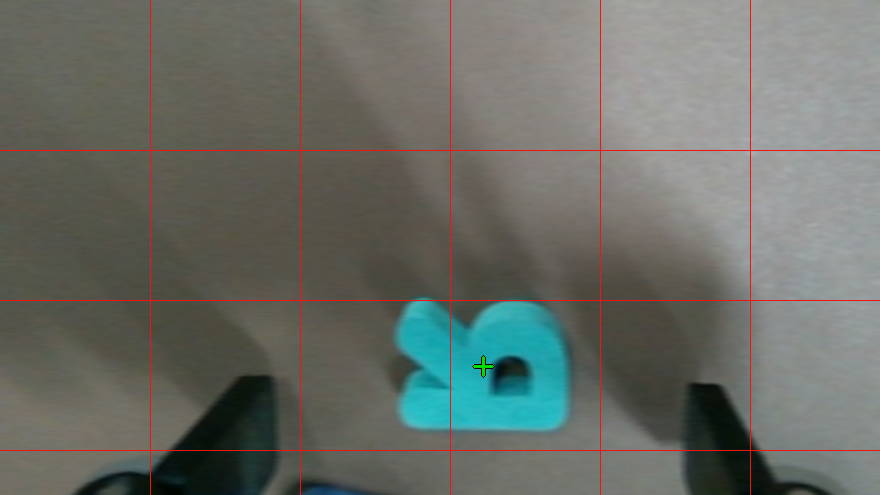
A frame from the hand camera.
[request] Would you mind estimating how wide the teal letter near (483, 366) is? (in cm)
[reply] 3.1 centimeters.
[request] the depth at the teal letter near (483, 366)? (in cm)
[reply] 13.9 centimeters.
